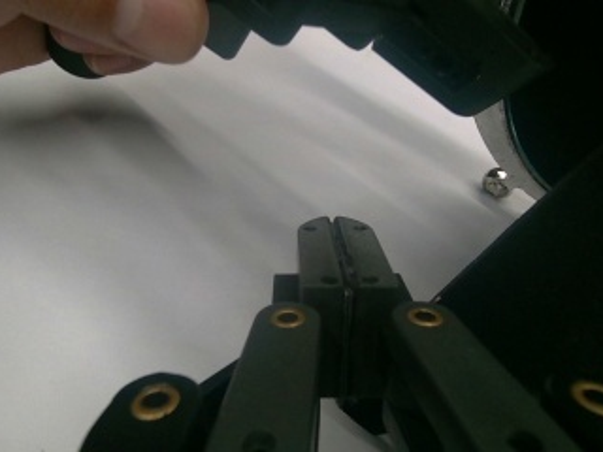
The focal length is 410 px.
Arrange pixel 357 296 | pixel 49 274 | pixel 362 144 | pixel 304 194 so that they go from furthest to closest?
pixel 362 144
pixel 304 194
pixel 49 274
pixel 357 296

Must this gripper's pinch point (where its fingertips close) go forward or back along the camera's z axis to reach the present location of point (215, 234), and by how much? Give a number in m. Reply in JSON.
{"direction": "forward", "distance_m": 0.025}

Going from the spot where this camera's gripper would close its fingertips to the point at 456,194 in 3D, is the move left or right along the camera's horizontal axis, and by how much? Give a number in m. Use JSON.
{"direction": "right", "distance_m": 0.054}

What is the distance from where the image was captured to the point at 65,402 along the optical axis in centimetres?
10.2

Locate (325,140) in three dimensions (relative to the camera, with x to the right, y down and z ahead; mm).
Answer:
(10, -36, 173)

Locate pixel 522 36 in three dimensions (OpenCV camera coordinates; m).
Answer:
(0.049, -0.042, 0.091)

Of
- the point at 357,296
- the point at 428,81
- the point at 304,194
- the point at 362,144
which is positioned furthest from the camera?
the point at 362,144

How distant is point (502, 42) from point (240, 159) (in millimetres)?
100

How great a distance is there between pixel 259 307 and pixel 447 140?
0.116 metres

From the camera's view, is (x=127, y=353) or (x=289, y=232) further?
(x=289, y=232)

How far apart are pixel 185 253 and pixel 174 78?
0.098 meters

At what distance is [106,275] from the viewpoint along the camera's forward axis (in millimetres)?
124

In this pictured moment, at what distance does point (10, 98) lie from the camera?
0.548 feet

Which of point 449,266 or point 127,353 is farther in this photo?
point 449,266

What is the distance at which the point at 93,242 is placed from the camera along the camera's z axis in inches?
5.15

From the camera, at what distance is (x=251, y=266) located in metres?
0.132

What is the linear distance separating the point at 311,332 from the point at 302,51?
18.5 cm

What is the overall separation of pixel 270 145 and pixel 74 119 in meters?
0.080

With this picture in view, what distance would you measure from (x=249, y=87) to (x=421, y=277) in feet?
0.383

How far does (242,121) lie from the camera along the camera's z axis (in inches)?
6.87

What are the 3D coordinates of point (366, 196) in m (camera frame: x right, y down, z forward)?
(0.025, -0.011, 0.157)

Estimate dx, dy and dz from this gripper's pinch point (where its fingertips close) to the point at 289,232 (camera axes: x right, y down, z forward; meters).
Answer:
(-0.012, -0.004, 0.030)

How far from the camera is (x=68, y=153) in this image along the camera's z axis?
0.152 meters

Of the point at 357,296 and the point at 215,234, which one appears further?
the point at 215,234

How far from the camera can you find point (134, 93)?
178mm

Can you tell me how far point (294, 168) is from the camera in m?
0.161

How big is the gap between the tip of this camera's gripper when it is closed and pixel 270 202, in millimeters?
44
